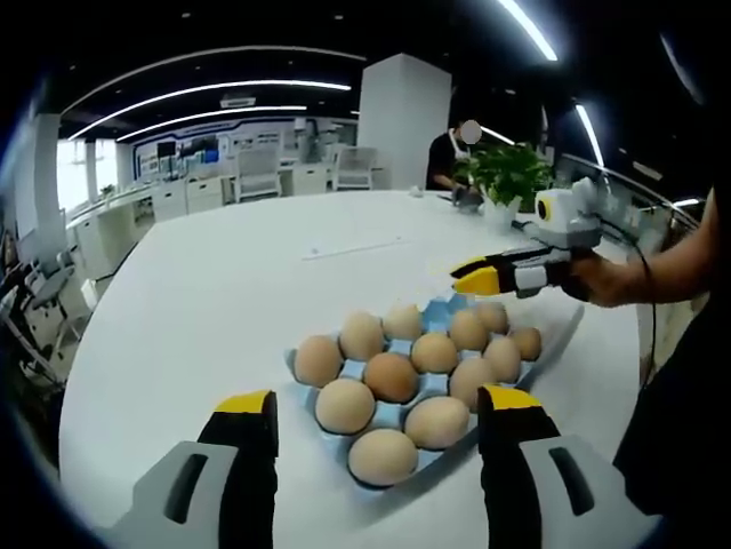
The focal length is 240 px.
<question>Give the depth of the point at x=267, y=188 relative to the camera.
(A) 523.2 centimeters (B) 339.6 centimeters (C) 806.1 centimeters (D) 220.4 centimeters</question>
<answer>(D)</answer>
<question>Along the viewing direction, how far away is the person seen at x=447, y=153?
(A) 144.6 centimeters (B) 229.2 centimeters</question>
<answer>(A)</answer>
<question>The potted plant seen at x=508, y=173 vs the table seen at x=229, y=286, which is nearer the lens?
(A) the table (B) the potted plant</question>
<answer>(A)</answer>
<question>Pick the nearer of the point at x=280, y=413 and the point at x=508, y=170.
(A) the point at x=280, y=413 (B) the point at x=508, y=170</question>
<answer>(A)</answer>
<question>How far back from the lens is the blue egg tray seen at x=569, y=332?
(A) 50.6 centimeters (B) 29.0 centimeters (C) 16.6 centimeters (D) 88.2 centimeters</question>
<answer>(B)</answer>
